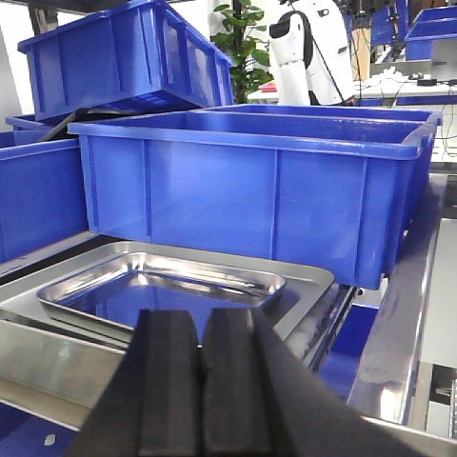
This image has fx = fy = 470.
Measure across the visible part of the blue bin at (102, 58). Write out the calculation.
Real size ~ 42.4 cm
Edges: (29, 63), (219, 51)
Apparent size = sqrt((219 - 29)**2 + (63 - 51)**2) = 190 px
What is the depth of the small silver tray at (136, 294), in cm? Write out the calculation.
Real size ~ 26.8 cm
Edges: (43, 303), (284, 281)
Apparent size = sqrt((284 - 43)**2 + (303 - 281)**2) = 242 px
Distance from the camera = focal length * real size / apparent size = 470 * 26.8 / 242 = 52.0 cm
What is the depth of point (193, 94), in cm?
99.2
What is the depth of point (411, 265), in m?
0.549
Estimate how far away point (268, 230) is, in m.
0.581
